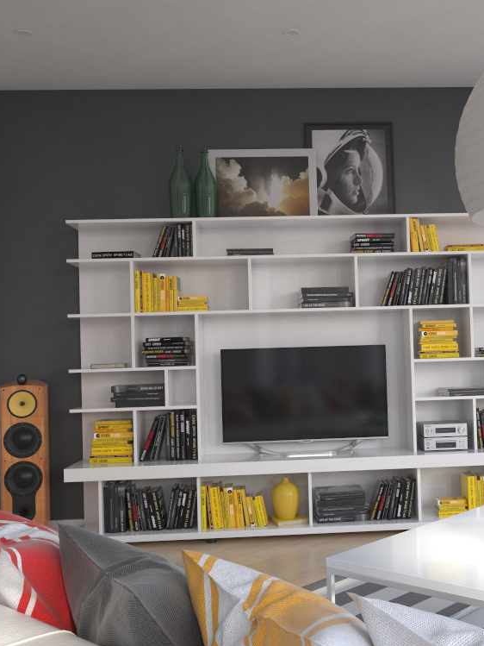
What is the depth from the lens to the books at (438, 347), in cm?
515.3
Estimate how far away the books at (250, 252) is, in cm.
507.3
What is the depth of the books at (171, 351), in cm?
501.4
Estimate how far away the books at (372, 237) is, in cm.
514.3
